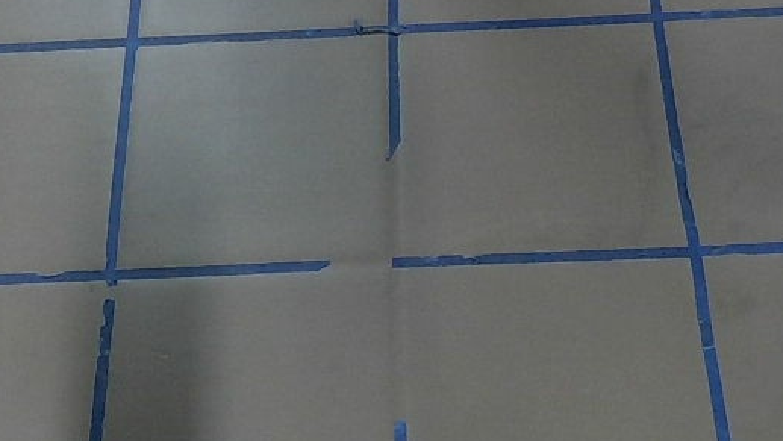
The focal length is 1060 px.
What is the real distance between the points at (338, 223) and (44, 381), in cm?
27.5
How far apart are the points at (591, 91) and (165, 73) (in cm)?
38.8
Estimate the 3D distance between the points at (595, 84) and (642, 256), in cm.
17.4
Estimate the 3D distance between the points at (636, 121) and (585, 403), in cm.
26.5
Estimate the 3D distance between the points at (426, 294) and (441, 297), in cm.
1.3
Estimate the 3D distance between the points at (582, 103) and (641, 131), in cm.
5.7
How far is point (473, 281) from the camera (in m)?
0.87
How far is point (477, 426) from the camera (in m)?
0.83
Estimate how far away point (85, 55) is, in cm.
99.3
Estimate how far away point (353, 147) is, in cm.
93.5
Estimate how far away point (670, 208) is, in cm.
89.3
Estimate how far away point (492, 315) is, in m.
0.86
